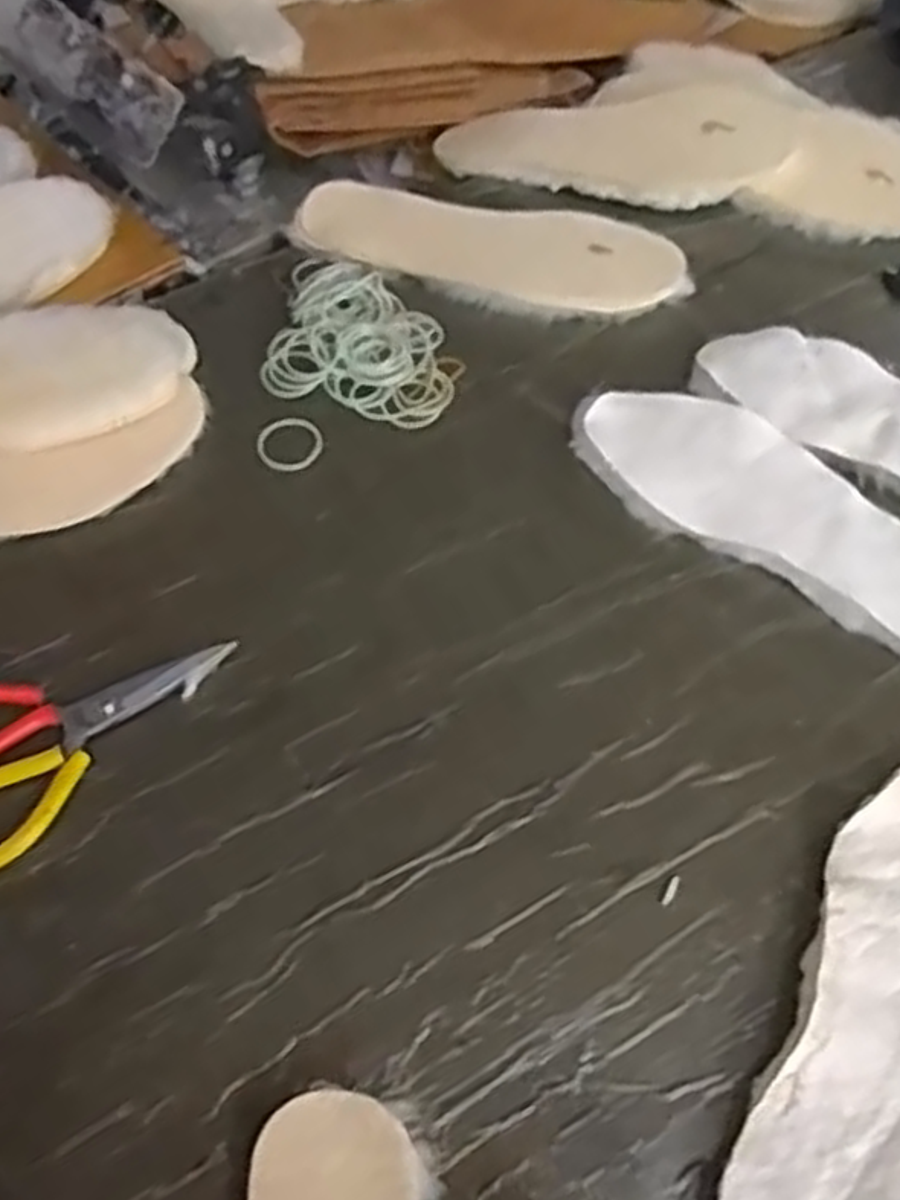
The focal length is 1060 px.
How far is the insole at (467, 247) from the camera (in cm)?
76.9
